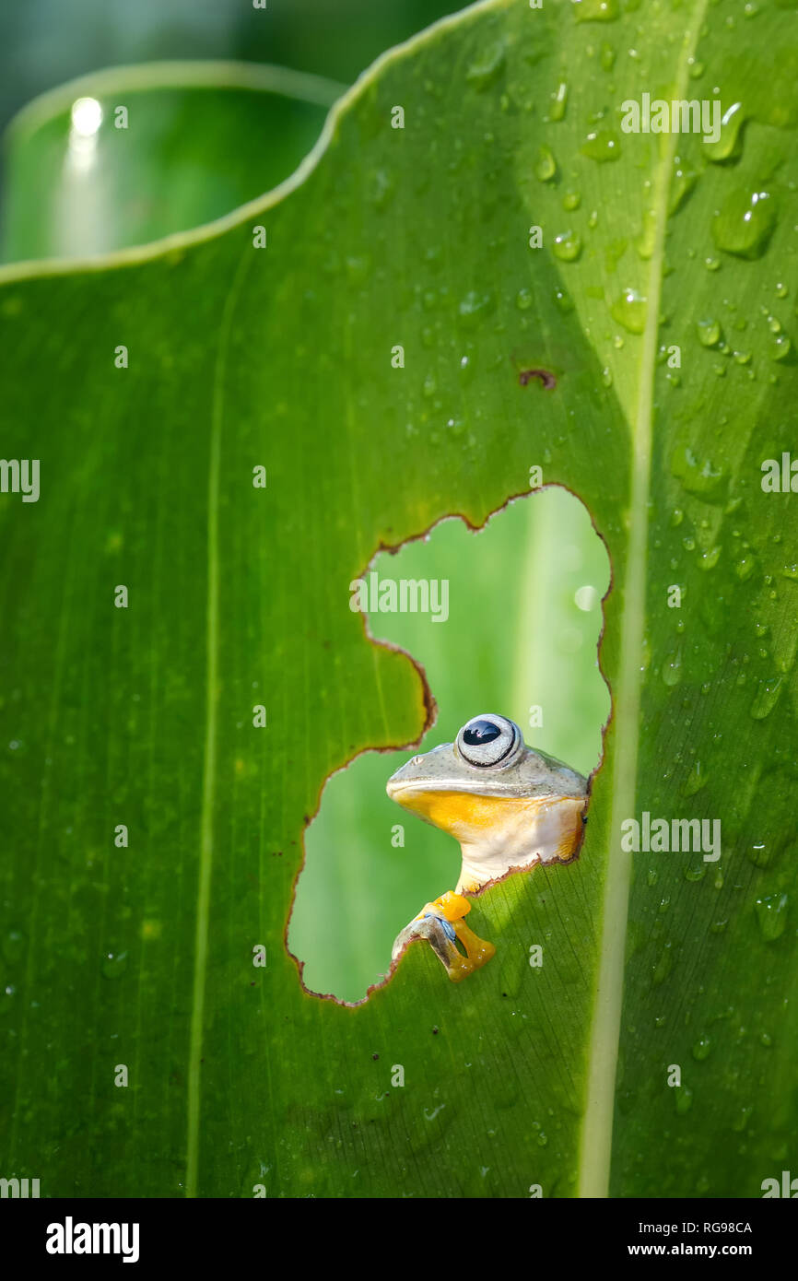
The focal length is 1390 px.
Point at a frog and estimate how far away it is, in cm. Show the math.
Location: (486, 825)
Endpoints: (447, 974), (519, 728)
Size in the image = √((519 - 447)² + (974 - 728)²) = 256 px
Physical size ≈ 3.1 cm
Depth = focal length × physical size / size in the image = 1390 × 3.1 / 256 = 16.8 cm
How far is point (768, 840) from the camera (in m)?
0.138
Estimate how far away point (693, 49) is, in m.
0.135
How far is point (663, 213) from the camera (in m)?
0.136
